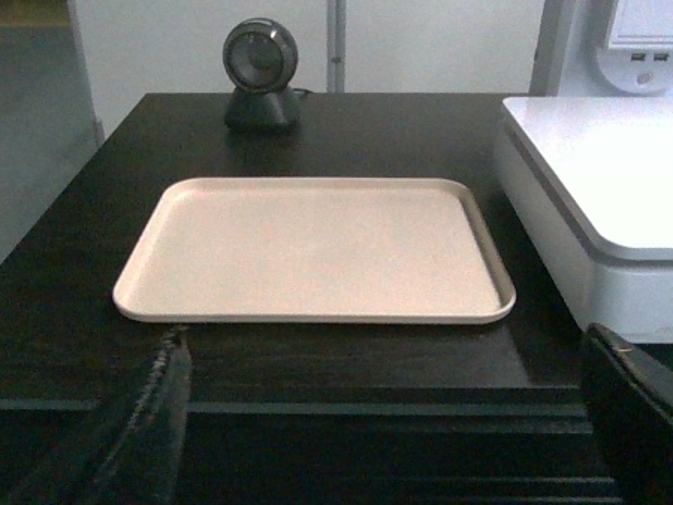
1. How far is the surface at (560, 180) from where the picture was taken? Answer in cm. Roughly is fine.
44
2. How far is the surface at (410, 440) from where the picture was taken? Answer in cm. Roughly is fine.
40
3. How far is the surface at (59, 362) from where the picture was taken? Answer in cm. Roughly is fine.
41
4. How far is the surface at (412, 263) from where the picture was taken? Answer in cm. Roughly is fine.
50
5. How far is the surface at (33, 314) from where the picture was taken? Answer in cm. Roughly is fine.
45
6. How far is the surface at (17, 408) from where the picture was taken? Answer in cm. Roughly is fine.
40
